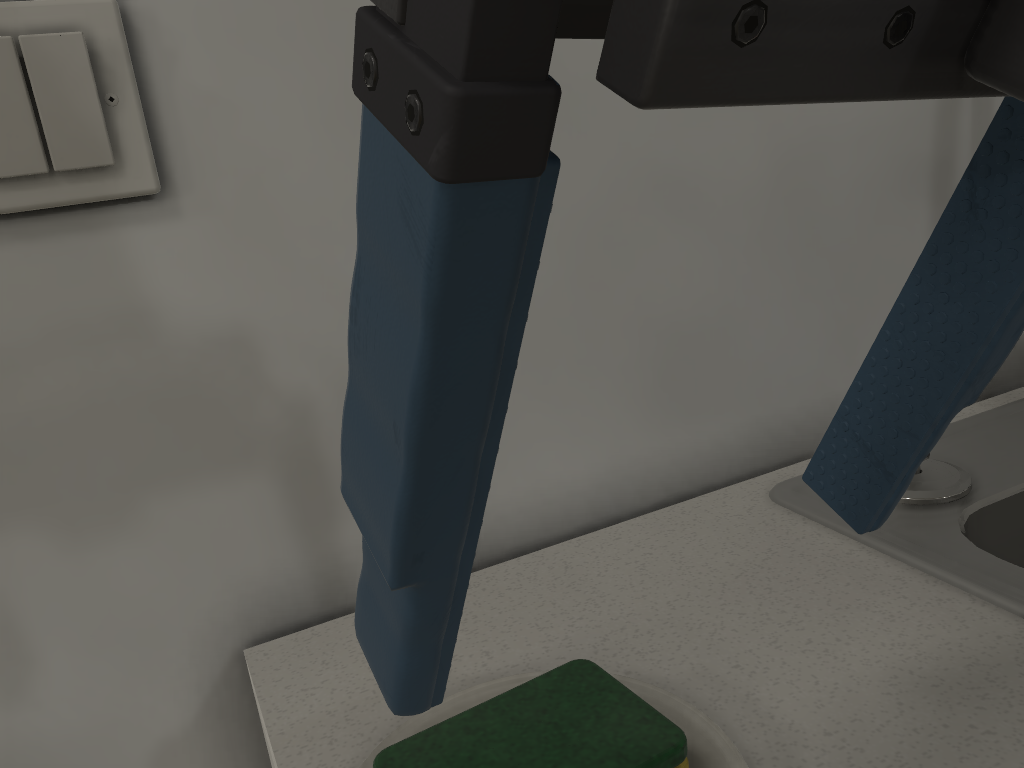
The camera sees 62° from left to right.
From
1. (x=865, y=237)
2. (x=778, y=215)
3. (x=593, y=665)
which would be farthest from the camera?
(x=865, y=237)

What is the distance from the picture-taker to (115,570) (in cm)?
43.0

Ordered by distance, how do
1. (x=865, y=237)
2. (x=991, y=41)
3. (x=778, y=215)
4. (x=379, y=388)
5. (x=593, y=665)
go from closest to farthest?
1. (x=991, y=41)
2. (x=379, y=388)
3. (x=593, y=665)
4. (x=778, y=215)
5. (x=865, y=237)

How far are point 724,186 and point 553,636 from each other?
0.988 ft

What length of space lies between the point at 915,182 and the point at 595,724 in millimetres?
487

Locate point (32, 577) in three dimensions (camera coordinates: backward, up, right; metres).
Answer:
(-0.414, -0.095, -0.235)

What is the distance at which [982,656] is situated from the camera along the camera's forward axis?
373 millimetres

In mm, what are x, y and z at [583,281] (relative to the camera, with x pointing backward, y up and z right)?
(-512, 62, 43)

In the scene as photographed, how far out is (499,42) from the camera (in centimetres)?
8.7

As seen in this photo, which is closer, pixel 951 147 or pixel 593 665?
pixel 593 665

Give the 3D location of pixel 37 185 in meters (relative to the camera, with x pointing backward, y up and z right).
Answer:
(-0.375, 0.088, -0.211)

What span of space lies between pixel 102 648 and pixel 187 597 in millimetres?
47

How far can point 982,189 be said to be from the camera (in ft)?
0.614

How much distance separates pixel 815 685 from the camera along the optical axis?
368 mm

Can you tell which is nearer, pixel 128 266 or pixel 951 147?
pixel 128 266

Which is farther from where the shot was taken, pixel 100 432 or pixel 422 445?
pixel 100 432

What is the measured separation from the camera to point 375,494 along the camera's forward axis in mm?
135

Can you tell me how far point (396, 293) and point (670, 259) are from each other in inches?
17.44

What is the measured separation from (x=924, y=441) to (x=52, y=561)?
1.296 ft

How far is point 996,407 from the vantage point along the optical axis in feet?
2.115

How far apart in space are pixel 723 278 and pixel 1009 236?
0.375 m

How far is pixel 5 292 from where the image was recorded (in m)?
0.386

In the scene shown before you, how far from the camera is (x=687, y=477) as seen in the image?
1.891ft
